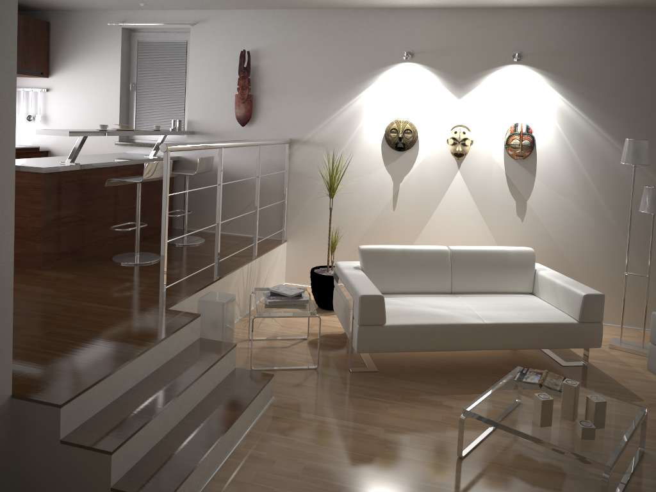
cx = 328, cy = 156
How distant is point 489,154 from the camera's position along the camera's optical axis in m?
5.20

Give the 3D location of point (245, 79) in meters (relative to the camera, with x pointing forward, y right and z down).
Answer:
(5.69, -0.84, -0.78)

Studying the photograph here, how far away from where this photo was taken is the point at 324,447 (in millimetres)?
2902

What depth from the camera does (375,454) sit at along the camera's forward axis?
286 centimetres

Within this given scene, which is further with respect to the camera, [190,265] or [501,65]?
[501,65]

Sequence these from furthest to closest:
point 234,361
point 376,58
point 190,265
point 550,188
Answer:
1. point 376,58
2. point 550,188
3. point 190,265
4. point 234,361

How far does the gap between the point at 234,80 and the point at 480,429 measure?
157 inches

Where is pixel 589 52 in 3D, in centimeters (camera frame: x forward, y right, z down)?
(494, 230, -92)

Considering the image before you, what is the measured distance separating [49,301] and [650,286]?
478cm

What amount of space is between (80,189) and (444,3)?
3525mm

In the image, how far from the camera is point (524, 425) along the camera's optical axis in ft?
8.97

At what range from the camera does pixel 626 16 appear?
4.85 meters

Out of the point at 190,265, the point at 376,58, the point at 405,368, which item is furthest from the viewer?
the point at 376,58

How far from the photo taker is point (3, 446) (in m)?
2.37

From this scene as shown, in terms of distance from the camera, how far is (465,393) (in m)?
3.58

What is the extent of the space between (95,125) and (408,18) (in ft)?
12.0

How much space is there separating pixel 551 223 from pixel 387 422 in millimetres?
2697

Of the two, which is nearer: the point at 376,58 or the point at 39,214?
the point at 39,214

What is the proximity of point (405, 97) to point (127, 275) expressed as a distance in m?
2.93

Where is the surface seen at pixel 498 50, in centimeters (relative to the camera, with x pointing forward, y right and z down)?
(514, 156, -97)

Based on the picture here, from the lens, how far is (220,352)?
3.30 meters

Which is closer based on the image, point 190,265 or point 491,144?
point 190,265

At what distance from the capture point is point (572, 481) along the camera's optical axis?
2718 mm
